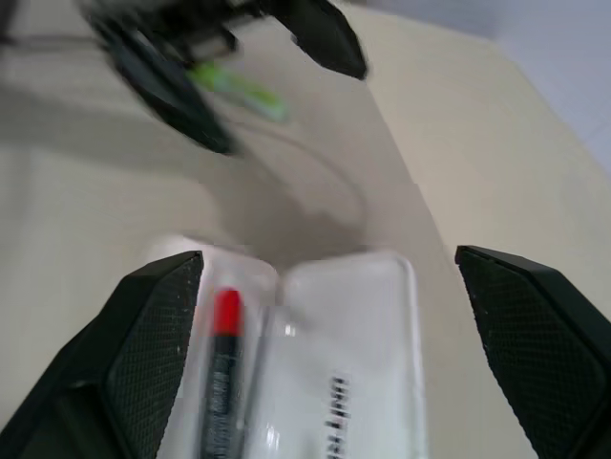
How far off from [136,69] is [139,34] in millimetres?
14

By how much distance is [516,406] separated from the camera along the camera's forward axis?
0.251ft

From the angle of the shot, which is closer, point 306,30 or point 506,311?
point 506,311

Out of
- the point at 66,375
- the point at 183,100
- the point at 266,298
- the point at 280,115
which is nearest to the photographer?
the point at 66,375

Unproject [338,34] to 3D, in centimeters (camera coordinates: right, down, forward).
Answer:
(1.8, -9.3, 17.9)

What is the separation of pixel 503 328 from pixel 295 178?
268 millimetres

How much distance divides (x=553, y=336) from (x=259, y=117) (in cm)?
33.0

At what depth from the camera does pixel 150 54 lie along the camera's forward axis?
5.78 inches

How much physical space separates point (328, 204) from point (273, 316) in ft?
0.412

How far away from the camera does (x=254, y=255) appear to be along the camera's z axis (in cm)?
27.1

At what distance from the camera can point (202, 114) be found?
0.153 metres

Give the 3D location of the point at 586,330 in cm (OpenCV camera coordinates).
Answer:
(4.6, 1.6, 6.0)

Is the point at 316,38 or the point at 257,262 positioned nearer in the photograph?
the point at 316,38

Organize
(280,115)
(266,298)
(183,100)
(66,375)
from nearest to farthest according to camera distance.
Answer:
(66,375) < (183,100) < (266,298) < (280,115)

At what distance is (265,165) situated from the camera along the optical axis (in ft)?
1.083

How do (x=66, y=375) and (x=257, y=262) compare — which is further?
(x=257, y=262)

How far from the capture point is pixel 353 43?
0.593ft

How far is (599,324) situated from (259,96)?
0.354 meters

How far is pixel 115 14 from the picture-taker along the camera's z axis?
14.7 centimetres

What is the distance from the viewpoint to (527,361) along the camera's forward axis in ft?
0.236

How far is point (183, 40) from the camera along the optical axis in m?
0.180

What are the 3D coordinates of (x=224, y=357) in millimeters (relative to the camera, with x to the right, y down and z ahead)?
(-43, 72, 211)
